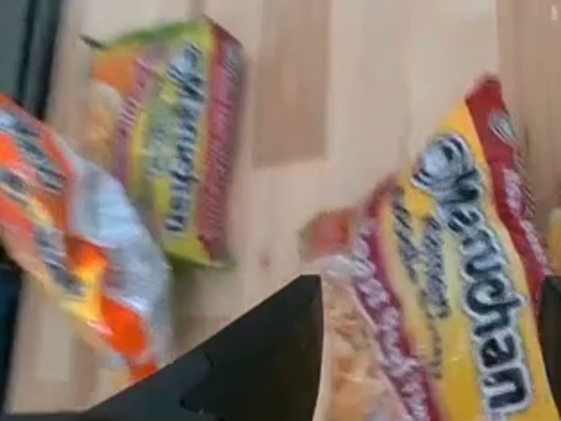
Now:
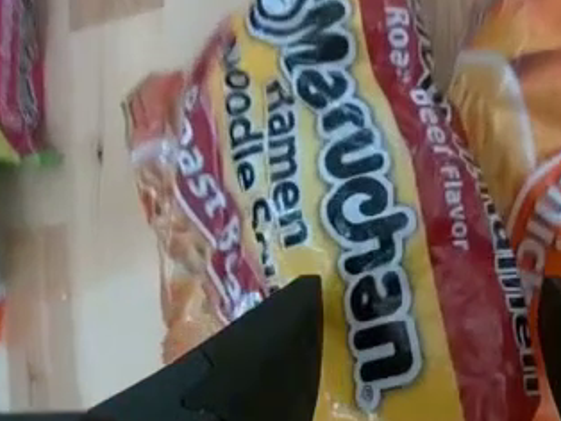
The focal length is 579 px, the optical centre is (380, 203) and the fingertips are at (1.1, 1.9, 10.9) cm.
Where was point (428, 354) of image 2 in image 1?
[536, 389]
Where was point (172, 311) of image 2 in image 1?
[339, 379]
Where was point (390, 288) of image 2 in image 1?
[508, 345]
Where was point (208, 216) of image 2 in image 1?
[372, 308]
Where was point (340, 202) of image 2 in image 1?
[474, 292]
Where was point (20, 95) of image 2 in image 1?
[216, 217]
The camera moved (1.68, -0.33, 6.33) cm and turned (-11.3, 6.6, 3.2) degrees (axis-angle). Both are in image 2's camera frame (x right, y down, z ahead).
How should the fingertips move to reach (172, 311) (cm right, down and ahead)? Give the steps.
Match in image 1: (339, 379)
Lens distortion: small
With the camera's turn undone = (339, 379) rotated by (11.3, -6.6, -3.2) degrees = (280, 265)
Disparity in x = 280 − 172 = 108 px
Pixels from centre = 280 − 380 = -100 px
Depth = (focal length × move right − pixels from centre × move ahead) / disparity = (579 × 1.68 − (-100) × 6.33) / 108 = (972.72 − (-633)) / 108 = 1605.72 / 108 = 14.9 cm
Right of the camera = (x − centre x) × depth / focal length = (172 − 380) × 14.9 / 579 = -5.4 cm
Down from the camera = (y − centre y) × depth / focal length = (311 − 203) × 14.9 / 579 = 2.8 cm
Offset = (right, down, depth) − fingertips = (-5.4, 2.8, 14.9) − (1.1, 1.9, 10.9) = (-6.5, 0.9, 4.0) cm
Is that point where the fingertips would close? no
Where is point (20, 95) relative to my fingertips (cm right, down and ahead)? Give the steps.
Match in image 1: (216, 217)
Lens distortion: small
With the camera's turn undone = (216, 217) rotated by (11.3, -6.6, -3.2) degrees = (136, 112)
Disparity in x = 136 − 20 = 116 px
Pixels from centre = 136 − 380 = -244 px
Depth = (focal length × move right − pixels from centre × move ahead) / disparity = (579 × 1.68 − (-244) × 6.33) / 116 = (972.72 − (-1544.52)) / 116 = 2517.24 / 116 = 21.7 cm
Right of the camera ≈ -13.7 cm
Down from the camera ≈ -4.1 cm
Offset = (right, down, depth) − fingertips = (-13.7, -4.1, 21.7) − (1.1, 1.9, 10.9) = (-14.8, -6.0, 10.8) cm
Is that point where the fingertips would close? no
